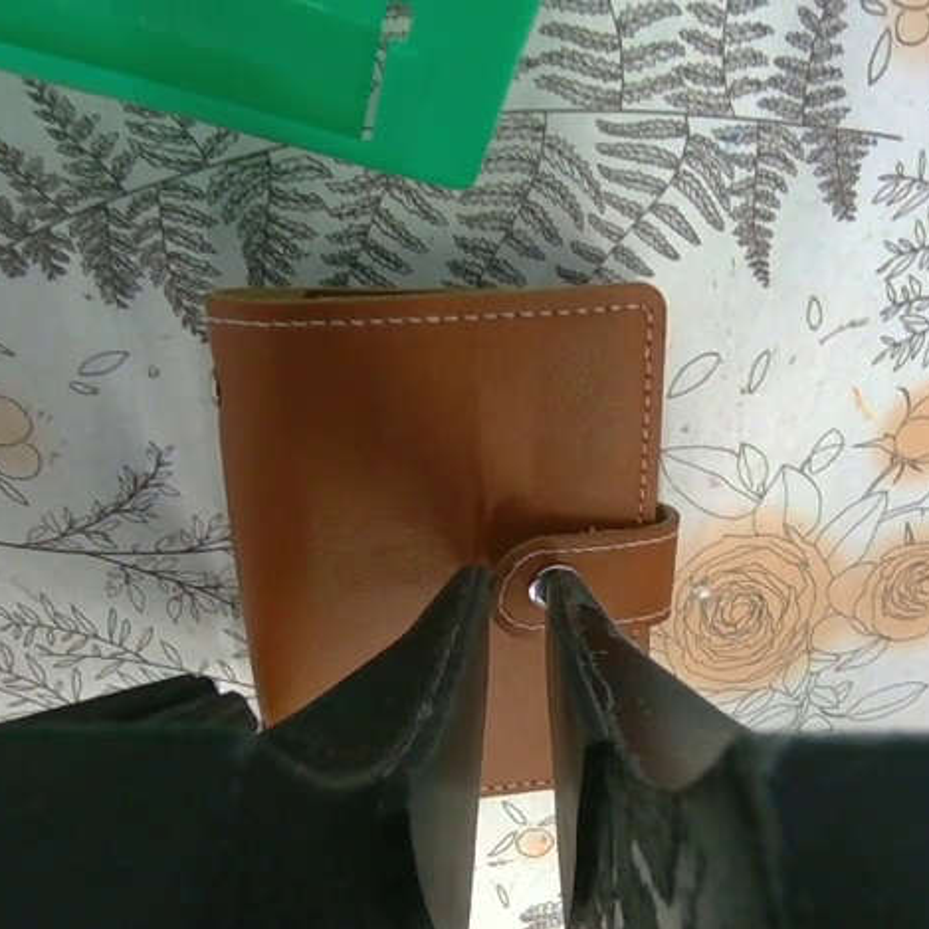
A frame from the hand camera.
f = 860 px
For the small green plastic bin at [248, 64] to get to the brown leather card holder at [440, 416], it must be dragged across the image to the right.
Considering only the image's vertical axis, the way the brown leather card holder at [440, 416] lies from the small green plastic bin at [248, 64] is down.
